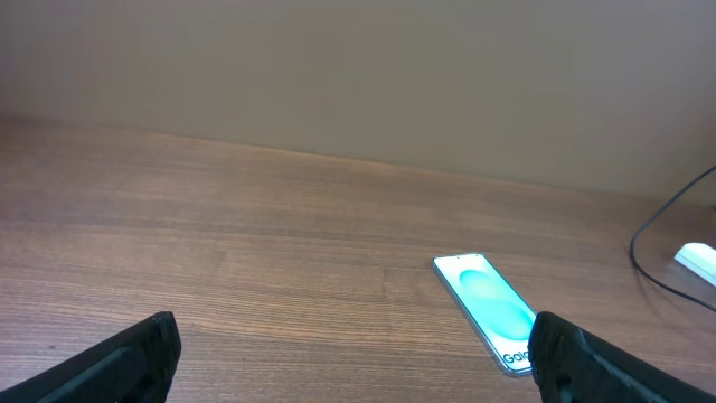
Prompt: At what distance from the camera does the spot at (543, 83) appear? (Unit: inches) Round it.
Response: 23 in

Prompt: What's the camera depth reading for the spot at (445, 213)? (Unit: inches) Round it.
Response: 20 in

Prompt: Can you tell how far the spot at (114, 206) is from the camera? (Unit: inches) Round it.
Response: 16 in

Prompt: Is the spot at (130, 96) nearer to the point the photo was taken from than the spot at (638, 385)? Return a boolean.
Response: false

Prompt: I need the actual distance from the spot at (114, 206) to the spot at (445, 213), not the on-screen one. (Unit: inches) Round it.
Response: 16 in

